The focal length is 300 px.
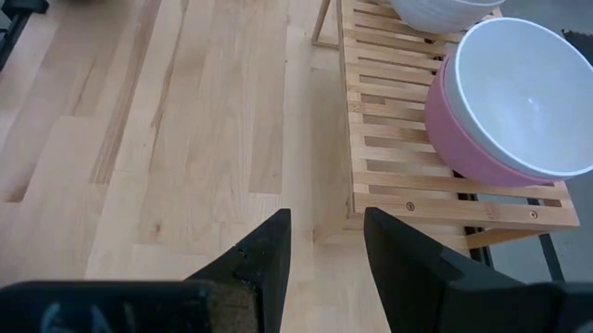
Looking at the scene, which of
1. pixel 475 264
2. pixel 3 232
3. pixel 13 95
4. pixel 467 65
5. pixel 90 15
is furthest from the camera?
pixel 90 15

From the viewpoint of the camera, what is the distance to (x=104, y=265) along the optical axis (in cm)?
36.2

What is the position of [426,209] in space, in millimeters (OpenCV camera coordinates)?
(124, 40, 287)

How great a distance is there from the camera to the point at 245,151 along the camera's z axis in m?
0.458

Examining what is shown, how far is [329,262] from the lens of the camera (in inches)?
16.35

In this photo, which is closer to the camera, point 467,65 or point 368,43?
point 467,65

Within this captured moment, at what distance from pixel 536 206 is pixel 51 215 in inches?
22.26

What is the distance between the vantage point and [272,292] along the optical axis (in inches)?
2.79

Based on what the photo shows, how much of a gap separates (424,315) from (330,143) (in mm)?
435

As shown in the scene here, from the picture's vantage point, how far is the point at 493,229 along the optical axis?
0.387m

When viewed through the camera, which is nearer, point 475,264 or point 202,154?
point 475,264

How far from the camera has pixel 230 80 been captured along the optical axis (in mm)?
506

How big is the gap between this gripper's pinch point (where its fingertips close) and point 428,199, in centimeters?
21.7

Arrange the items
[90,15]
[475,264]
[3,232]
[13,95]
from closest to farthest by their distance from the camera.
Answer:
[475,264] < [3,232] < [13,95] < [90,15]

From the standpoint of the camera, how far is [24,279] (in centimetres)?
34.2

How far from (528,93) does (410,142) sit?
0.397 feet

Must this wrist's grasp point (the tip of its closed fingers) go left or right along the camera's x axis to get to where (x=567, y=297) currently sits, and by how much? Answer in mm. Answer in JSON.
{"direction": "right", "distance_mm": 21}

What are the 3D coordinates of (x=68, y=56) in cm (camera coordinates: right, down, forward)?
(-36.0, -17.5, 46.4)

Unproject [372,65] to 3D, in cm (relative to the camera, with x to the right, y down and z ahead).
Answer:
(8.8, -12.1, 35.1)

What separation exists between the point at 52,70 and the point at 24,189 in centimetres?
19.0

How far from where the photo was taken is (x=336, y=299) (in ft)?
1.305

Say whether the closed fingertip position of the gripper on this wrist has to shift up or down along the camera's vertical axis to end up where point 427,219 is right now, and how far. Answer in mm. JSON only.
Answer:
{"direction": "down", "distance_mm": 31}

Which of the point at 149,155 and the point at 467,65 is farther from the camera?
the point at 149,155

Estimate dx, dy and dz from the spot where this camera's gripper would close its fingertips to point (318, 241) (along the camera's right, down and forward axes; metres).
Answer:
(0.018, 0.085, 0.315)

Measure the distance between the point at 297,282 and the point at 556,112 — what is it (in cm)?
34.0

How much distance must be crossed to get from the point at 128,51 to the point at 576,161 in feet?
1.957

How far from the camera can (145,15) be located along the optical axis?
0.526m
